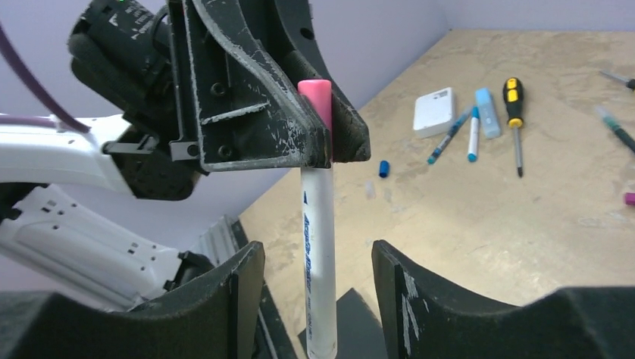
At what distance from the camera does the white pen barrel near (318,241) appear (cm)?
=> The white pen barrel near (318,241) sits about 11.9cm away.
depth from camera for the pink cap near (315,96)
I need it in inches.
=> 4.8in, roughly.
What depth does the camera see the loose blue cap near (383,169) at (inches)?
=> It's about 23.2in away.
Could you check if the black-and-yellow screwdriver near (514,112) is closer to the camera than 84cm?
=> yes
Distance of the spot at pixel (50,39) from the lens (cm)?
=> 54.8cm.
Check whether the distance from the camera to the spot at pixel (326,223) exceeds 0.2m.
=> no
